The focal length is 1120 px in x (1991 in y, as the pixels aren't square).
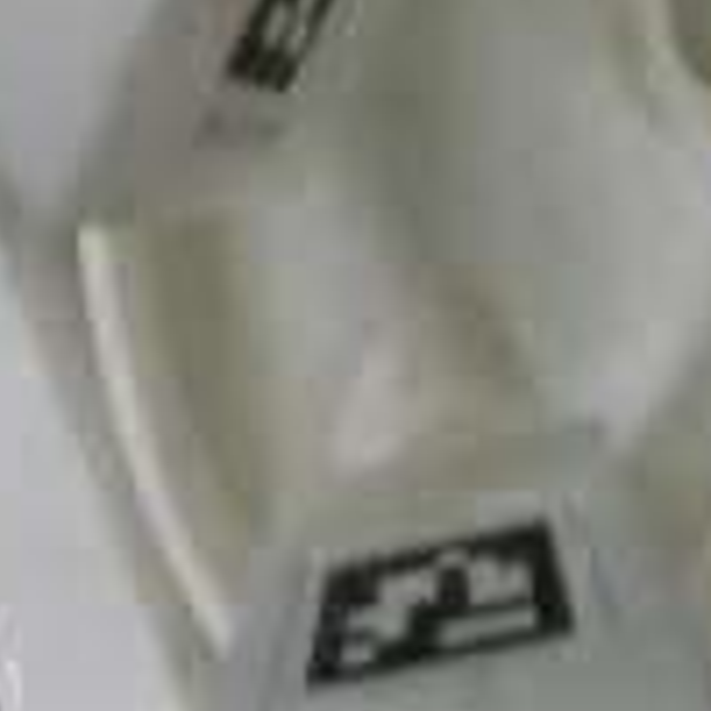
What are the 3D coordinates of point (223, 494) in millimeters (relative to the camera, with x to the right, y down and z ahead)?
(-18, 11, 155)

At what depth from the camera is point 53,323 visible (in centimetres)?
14.1

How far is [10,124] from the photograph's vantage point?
7.0cm

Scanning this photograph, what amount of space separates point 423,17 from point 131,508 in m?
0.053

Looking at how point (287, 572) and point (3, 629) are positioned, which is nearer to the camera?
point (287, 572)

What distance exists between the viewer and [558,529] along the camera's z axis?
0.090 metres

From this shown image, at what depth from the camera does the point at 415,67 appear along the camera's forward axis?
0.495 ft

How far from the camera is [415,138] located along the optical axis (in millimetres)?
152

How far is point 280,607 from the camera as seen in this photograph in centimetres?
9.0

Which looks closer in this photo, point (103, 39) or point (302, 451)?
point (103, 39)

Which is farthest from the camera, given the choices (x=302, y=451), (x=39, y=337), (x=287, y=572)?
(x=302, y=451)

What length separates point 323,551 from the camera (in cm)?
9.8

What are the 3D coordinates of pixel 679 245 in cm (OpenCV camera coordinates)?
(4.5, -0.9, 15.4)

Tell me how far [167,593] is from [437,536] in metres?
0.062

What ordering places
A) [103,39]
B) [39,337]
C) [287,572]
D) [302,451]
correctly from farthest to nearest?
[302,451] > [39,337] > [287,572] > [103,39]

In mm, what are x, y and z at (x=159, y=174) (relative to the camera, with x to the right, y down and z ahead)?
(-15, -8, 85)

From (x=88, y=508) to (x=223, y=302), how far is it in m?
0.027

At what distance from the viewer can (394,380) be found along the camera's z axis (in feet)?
0.483

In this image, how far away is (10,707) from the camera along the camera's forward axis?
5.66 inches

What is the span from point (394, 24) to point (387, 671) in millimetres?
82

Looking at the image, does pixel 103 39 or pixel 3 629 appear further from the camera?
pixel 3 629

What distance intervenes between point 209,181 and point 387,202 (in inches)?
2.26
